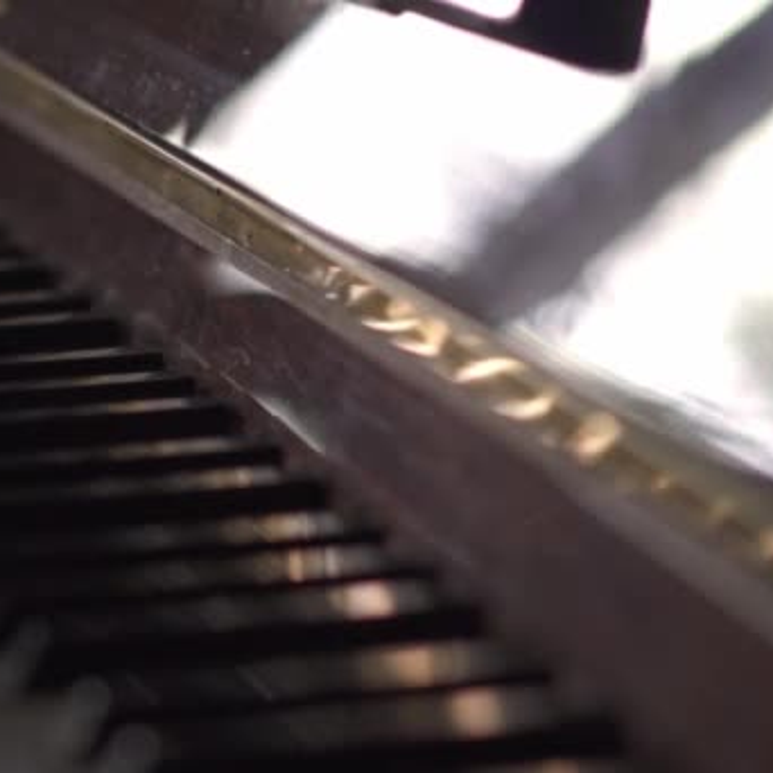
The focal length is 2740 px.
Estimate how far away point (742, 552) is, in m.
0.418
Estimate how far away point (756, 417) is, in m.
0.444
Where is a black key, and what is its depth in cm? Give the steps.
Location: (283, 685)
Edges: (71, 708), (541, 667)
Size in pixels = sqrt((541 - 71)**2 + (708 - 667)**2) = 472 px
Actual size ~ 8.0 cm
Depth = focal length * actual size / size in pixels = 2740 * 8.0 / 472 = 46.4 cm
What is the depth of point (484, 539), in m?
0.480
